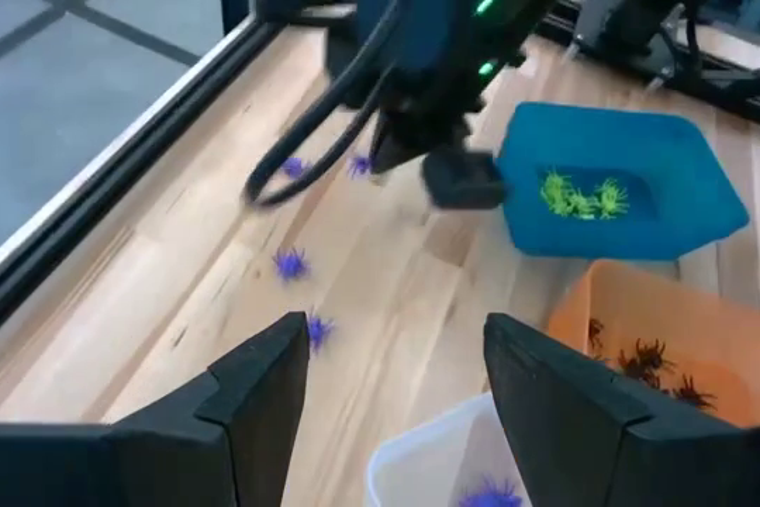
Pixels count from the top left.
- Would the hand remain short of the purple spider decoration at x=290, y=261 following a 400 millimetres forward move along its axis? Reply YES or NO.
- NO
- Please report the distance between the fingertips and the green spider at x=612, y=195. [millimeters]
- Roughly 422 millimetres.
- does the gripper need to shift left to line up with the purple spider decoration at x=290, y=261
Reply YES or NO.
- YES
